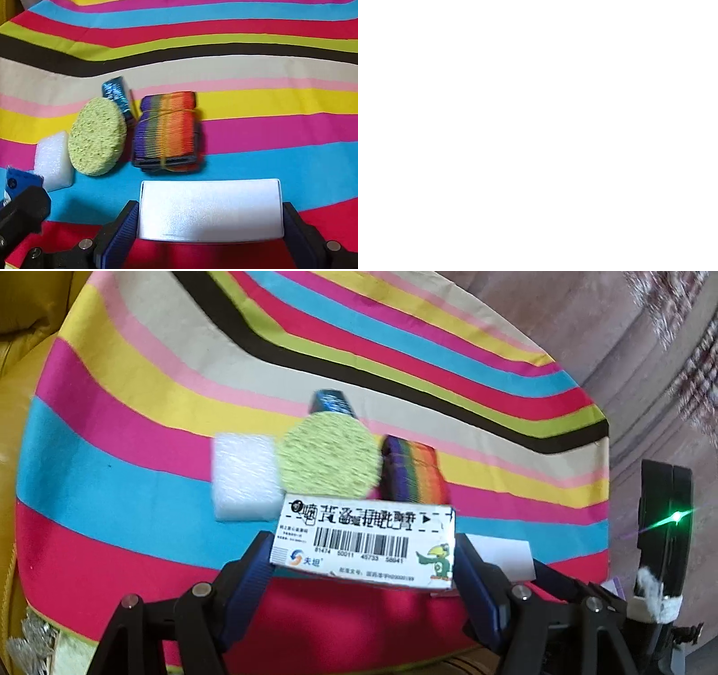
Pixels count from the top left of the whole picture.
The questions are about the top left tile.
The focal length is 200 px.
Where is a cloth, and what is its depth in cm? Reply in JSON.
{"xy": [309, 135], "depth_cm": 19.6}
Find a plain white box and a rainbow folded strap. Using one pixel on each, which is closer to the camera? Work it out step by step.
Plain white box: pixel (210, 211), depth: about 10.3 cm
Rainbow folded strap: pixel (166, 131), depth: about 16.4 cm
Depths: 10.3 < 16.4
Answer: plain white box
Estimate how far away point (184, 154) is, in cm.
15.8
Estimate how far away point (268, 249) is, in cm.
14.0
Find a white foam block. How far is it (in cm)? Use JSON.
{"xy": [54, 159], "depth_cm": 16.4}
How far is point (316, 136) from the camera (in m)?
0.20
